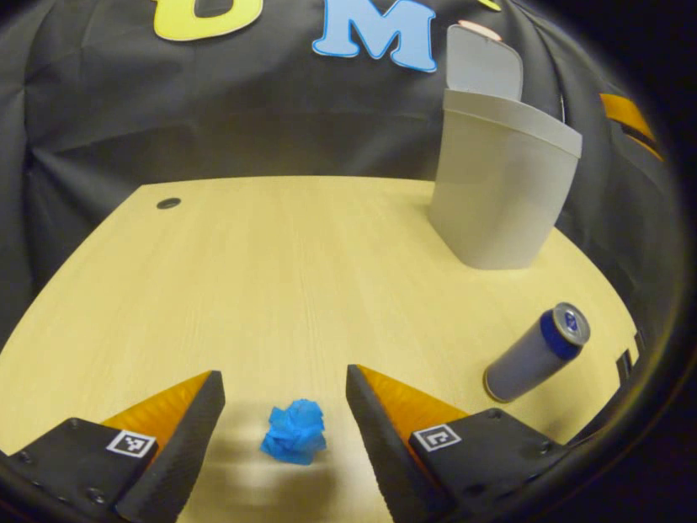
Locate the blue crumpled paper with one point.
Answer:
(295, 433)

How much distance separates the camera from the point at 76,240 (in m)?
0.572

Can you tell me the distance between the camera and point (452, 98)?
0.391 metres

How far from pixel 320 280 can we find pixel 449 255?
262mm

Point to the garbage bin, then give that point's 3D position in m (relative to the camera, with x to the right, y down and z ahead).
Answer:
(500, 186), at (0.240, -0.121, 0.350)

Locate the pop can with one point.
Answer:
[536, 353]

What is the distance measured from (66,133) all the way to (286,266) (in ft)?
2.686

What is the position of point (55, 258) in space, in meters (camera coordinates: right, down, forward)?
(-1.035, -0.005, 0.534)

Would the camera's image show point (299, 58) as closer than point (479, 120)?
No

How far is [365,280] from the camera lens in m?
0.398

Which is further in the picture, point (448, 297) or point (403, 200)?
point (403, 200)

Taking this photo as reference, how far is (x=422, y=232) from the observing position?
0.534 m

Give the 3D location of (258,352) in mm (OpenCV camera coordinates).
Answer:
(-96, 117, 272)

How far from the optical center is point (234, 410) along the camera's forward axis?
0.696ft

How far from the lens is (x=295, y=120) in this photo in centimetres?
59.9

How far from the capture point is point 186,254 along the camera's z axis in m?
0.383

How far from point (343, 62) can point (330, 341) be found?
69.8cm

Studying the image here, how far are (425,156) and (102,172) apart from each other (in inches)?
37.52

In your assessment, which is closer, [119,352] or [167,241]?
[119,352]

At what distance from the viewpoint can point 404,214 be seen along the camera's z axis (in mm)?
587
